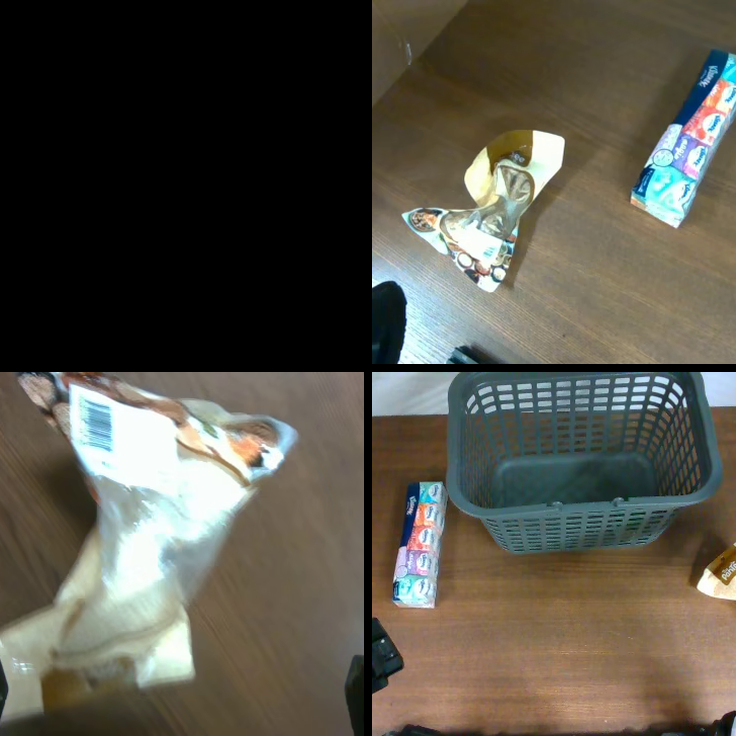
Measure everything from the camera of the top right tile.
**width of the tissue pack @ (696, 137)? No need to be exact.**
Probably around 7 cm.

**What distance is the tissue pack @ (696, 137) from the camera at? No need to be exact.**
The tissue pack @ (696, 137) sits about 43 cm away.

